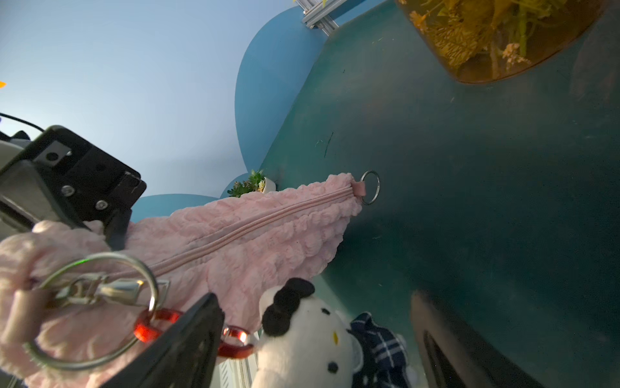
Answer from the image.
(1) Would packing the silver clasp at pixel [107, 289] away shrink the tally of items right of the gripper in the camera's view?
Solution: no
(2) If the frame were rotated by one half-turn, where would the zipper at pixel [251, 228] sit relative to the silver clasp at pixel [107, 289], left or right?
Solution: left
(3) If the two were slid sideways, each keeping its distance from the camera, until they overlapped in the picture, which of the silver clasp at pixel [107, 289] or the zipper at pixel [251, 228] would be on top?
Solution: the silver clasp
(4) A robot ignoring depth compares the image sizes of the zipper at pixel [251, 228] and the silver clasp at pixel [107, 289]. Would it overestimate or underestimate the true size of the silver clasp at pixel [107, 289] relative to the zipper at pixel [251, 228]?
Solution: overestimate
